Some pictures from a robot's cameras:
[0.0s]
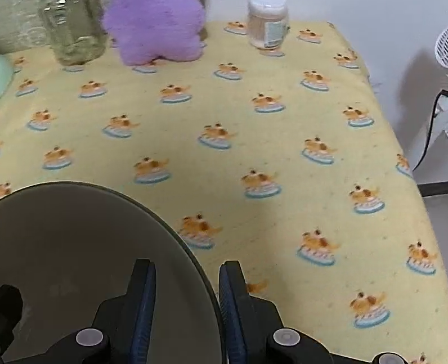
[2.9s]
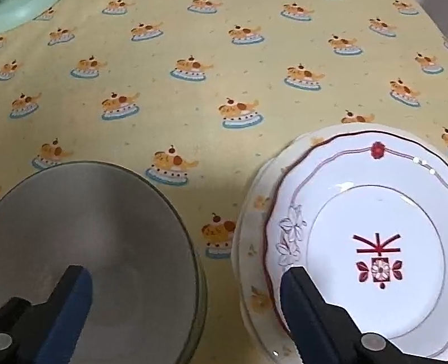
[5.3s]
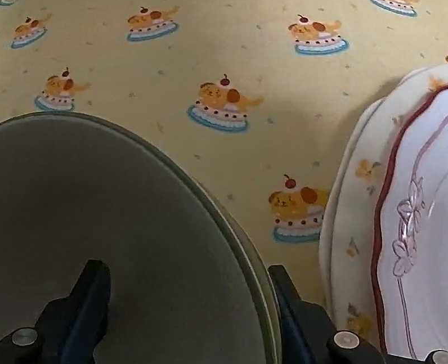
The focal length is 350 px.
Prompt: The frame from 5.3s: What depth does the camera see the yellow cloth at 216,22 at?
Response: approximately 221 mm

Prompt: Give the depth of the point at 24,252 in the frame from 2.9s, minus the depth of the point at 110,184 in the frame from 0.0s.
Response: -188 mm

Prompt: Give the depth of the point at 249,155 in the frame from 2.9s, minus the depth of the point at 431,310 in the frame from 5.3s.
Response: 159 mm

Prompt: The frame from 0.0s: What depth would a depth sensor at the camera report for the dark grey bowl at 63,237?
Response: approximately 130 mm

